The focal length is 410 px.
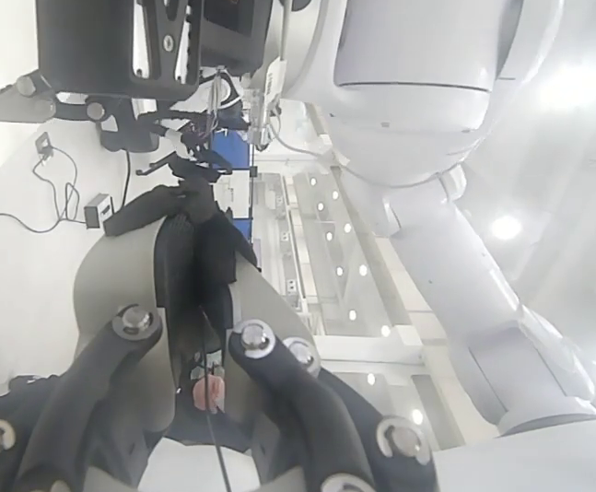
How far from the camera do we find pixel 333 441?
72 millimetres

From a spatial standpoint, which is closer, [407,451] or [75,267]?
[407,451]

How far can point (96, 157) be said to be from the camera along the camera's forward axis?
2.124 metres

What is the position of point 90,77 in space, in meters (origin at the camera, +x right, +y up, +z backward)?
(-0.050, 0.041, -0.089)

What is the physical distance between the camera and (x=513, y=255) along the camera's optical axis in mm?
5245

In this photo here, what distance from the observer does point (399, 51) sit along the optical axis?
20.9 cm

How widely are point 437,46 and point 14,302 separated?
5.477ft

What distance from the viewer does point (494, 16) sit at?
21.0cm

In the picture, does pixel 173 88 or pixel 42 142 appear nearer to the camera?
pixel 173 88

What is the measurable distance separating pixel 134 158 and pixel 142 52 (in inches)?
115.25

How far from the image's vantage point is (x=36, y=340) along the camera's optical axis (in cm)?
152.9

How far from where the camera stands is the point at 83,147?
1.943 m

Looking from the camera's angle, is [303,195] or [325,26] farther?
[303,195]

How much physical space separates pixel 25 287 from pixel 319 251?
4.407 metres

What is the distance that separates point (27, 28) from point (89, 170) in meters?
1.885

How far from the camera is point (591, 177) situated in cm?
451.4

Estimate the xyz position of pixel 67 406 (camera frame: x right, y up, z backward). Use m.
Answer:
(-0.041, -0.029, -0.067)
